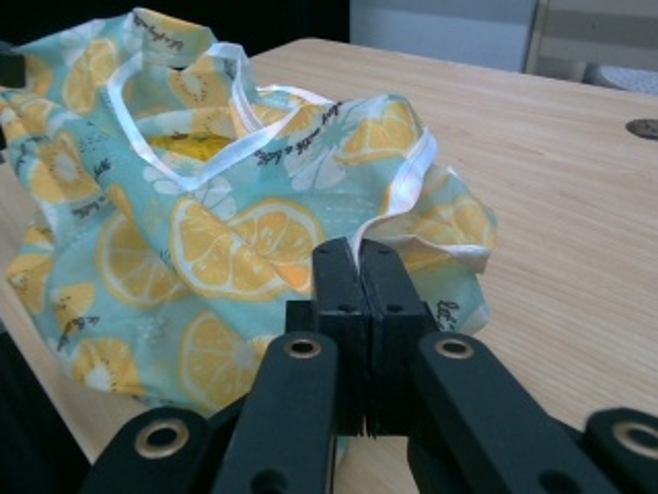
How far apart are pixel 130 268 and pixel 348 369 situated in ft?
0.46

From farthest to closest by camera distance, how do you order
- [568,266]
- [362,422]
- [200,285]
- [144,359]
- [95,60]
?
1. [568,266]
2. [95,60]
3. [144,359]
4. [200,285]
5. [362,422]

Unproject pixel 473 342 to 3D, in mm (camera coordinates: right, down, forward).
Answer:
(23, 15, 71)

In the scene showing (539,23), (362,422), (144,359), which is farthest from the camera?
(539,23)

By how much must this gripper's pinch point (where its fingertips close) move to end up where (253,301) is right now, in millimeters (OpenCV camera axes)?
(-27, 10, 23)

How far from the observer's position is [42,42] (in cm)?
27.0

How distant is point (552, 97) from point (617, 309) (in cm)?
32.2

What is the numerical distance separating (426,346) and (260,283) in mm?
78

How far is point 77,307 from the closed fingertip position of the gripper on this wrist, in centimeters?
13.5

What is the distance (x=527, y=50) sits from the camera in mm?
1413

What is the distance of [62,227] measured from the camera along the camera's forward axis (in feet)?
0.66

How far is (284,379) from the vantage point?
0.205ft

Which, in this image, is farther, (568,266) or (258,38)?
(258,38)

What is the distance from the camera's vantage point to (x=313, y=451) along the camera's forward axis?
0.165 ft

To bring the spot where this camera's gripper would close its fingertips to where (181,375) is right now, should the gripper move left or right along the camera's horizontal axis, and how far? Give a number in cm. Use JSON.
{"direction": "left", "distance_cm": 6.1}

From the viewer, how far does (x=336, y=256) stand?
0.337 feet

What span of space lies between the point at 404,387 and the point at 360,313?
1.5 cm

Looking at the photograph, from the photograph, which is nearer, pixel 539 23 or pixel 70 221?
pixel 70 221

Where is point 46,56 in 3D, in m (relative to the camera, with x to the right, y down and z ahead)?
(-0.177, -0.119, 0.272)

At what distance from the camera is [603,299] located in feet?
0.89

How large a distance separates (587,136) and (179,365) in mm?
421

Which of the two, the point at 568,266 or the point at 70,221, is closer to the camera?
the point at 70,221

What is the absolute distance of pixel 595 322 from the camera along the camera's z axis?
0.26 m

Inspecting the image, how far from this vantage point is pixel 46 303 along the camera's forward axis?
190 millimetres

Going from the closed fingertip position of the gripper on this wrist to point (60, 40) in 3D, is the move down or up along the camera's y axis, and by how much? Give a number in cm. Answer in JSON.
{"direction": "up", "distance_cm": 13.4}

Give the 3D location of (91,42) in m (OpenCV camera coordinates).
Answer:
(-0.143, -0.123, 0.261)

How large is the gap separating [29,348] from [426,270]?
0.819 ft
